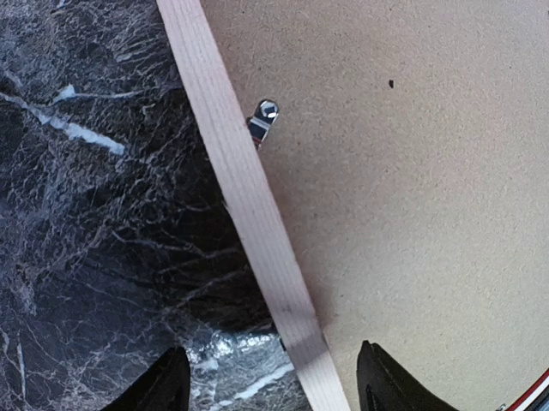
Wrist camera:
> My fingers need to get to the small silver metal clip @ 260,123. Left or right, up or down, forward or back, by how much each?
Left 0.5 centimeters, up 7.2 centimeters, forward 4.8 centimeters.
